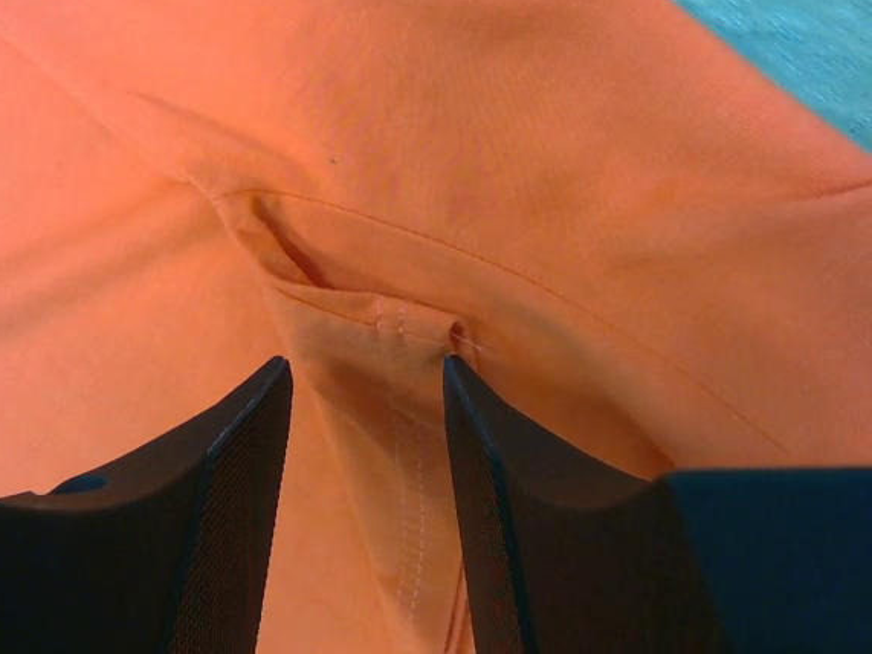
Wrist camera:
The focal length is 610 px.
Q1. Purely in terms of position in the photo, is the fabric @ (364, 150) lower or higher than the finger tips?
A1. higher

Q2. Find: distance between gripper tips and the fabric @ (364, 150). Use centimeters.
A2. 5.4 centimetres

